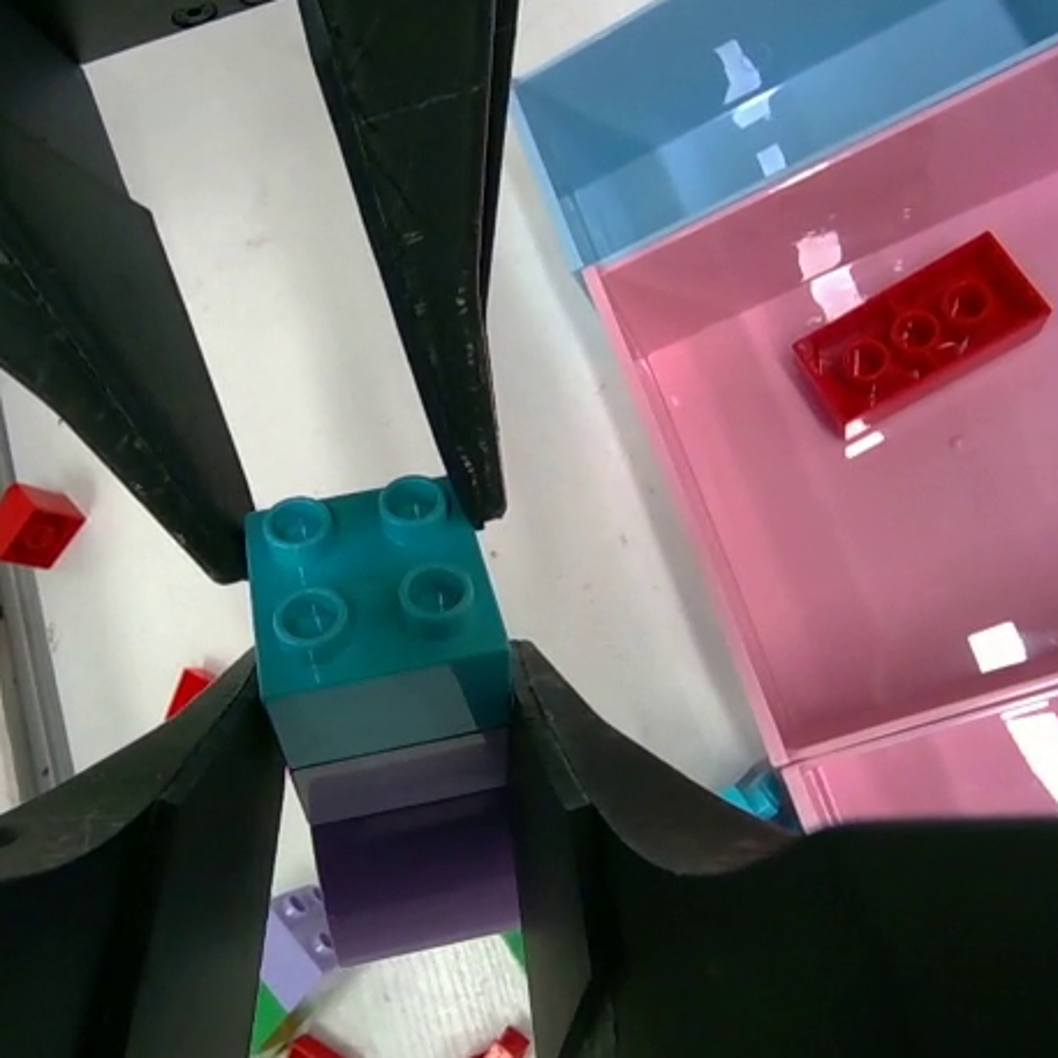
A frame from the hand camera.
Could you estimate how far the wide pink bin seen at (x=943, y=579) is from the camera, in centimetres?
28.2 centimetres
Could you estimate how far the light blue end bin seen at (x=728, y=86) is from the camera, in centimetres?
32.0 centimetres
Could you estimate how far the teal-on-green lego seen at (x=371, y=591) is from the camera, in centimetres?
11.9 centimetres
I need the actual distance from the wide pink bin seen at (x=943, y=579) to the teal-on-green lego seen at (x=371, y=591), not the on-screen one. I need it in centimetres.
23.3 centimetres
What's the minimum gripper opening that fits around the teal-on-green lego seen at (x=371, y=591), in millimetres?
31 millimetres
